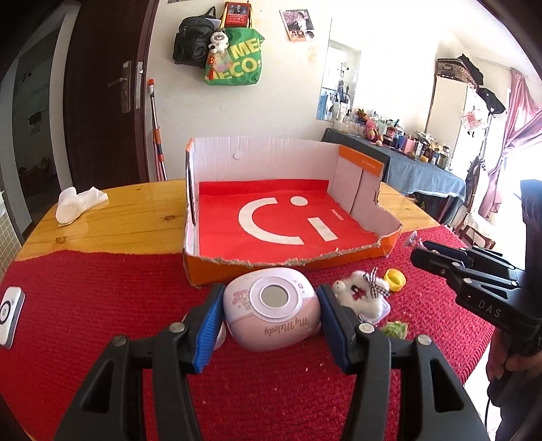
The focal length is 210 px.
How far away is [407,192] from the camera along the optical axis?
1.006 meters

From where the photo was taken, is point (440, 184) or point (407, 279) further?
point (440, 184)

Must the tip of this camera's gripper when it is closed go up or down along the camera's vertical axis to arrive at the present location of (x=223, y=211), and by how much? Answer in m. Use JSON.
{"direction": "up", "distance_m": 0.073}

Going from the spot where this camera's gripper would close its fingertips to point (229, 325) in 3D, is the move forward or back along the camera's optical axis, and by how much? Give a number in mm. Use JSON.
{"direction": "back", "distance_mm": 35}

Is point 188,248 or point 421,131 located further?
point 421,131

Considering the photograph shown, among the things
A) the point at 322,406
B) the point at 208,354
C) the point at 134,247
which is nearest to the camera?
the point at 208,354

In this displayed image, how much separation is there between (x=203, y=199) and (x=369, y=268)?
0.282m

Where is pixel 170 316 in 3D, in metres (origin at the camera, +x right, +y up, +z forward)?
(-0.095, -0.076, 0.168)

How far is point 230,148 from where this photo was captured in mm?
322

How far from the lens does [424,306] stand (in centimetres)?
20.0

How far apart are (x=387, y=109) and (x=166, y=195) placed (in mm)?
1810

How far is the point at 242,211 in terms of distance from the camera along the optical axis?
1.068 ft

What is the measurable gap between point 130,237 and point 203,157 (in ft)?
0.563

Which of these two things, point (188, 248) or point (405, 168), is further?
point (405, 168)

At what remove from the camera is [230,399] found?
0.118 metres

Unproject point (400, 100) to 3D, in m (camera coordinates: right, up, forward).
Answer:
(1.138, 1.189, 1.277)

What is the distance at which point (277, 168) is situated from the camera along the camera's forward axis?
0.366 meters

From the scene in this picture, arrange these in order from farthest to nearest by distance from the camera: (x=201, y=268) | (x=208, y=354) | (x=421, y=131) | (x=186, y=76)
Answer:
(x=421, y=131)
(x=186, y=76)
(x=201, y=268)
(x=208, y=354)

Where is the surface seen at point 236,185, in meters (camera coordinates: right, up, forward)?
(-0.062, 0.088, 0.356)

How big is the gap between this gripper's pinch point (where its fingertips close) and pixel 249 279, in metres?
0.029

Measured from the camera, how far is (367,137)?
4.065 feet

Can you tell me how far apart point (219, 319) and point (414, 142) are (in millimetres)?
1809

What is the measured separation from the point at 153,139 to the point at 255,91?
2.318 ft

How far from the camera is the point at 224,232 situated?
0.277 m

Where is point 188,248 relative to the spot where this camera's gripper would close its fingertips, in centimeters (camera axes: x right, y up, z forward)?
(-7.9, 2.3, 5.6)

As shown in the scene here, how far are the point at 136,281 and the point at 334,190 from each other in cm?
38.0

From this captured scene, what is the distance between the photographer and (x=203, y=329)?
75 millimetres
